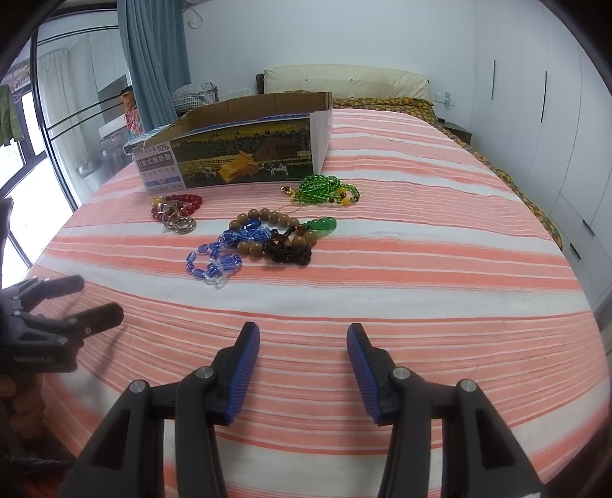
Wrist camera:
<question>What distance separates the surface at (398, 130) from the camera (inches)?</question>
<answer>17.5 inches</answer>
<question>State how much farther from the camera the surface at (451, 105) is than the surface at (422, 361). I need it in inches.</question>
<answer>65.2 inches</answer>
<question>Depth check: is the open printed cardboard box @ (245, 153) in front of the surface at (202, 238) from the camera's point of view?</question>
<answer>no</answer>
<question>Estimate how far from the lens the surface at (361, 321) is. I need it in inches.</question>
<answer>5.5 inches</answer>
<question>please estimate depth for the surface at (219, 346)
I need it in inches.</question>
<answer>5.3 inches</answer>
